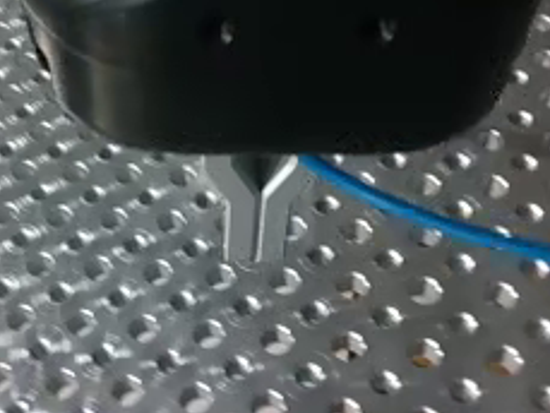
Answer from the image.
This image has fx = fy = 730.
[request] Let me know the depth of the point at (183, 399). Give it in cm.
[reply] 20.3 centimeters.
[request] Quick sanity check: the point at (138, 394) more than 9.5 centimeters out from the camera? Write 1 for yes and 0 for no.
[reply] 1
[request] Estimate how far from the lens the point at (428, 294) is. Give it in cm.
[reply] 21.8 centimeters.
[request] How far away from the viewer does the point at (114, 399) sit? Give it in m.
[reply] 0.204 meters.
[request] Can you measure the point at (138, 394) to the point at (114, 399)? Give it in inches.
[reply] 0.3 inches.
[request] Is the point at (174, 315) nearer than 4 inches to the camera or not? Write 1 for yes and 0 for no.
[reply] 0
